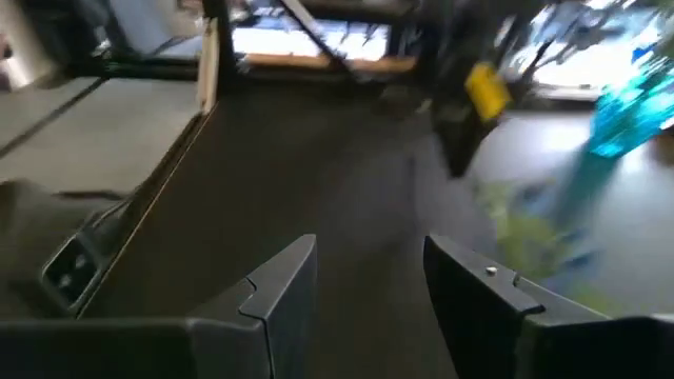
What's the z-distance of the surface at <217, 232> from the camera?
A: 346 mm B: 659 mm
A
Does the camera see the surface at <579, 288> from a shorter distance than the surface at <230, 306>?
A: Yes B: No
B
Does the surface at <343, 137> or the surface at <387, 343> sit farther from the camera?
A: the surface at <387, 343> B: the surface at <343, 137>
B
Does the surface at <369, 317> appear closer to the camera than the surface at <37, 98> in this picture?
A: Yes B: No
A
